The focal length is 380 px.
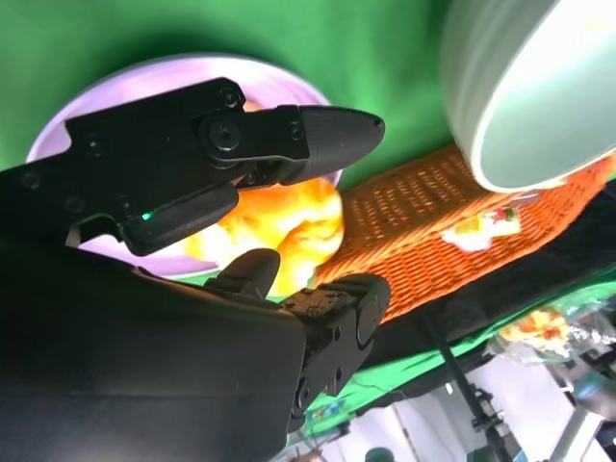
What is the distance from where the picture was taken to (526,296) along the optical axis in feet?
2.774

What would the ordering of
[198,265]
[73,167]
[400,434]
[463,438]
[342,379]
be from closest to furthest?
[73,167]
[342,379]
[198,265]
[463,438]
[400,434]

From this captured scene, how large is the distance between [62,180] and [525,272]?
977 millimetres

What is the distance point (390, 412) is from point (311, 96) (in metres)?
1.937

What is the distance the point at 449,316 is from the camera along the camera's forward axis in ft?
2.834

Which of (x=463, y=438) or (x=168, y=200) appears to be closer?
(x=168, y=200)

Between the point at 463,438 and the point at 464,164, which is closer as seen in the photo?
the point at 464,164

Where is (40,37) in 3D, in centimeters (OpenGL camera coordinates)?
(-11.9, 8.4, -16.1)

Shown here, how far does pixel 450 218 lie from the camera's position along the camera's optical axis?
27.9cm

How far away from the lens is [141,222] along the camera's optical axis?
0.227 feet

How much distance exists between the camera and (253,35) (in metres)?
0.197

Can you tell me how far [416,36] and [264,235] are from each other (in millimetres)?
161

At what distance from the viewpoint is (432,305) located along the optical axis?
881 mm

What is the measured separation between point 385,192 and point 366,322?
0.224 meters

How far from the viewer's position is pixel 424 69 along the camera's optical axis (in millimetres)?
265

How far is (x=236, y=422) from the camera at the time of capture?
67 mm

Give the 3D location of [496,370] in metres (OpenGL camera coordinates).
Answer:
(0.907, -0.696, -1.840)
